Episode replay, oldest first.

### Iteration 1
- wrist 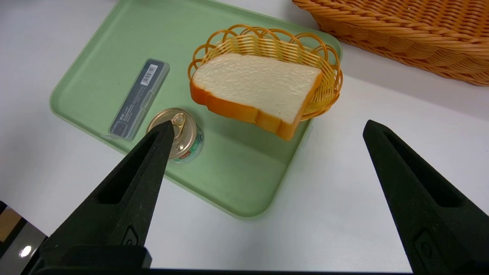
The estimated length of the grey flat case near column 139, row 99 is 13 cm.
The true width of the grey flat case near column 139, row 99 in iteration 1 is 4 cm.

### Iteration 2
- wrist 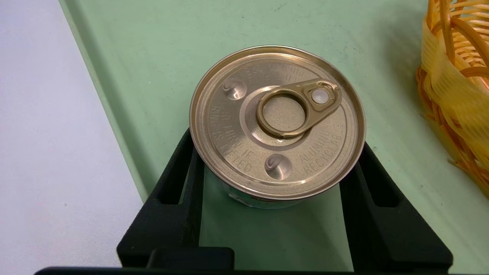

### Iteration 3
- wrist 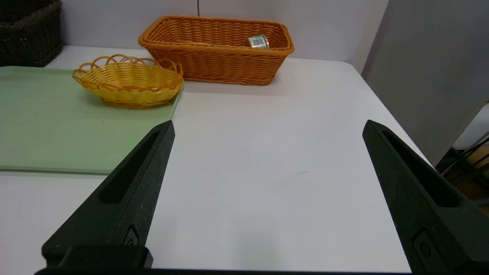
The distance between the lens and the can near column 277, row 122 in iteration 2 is 9 cm.
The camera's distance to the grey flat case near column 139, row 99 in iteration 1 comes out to 35 cm.
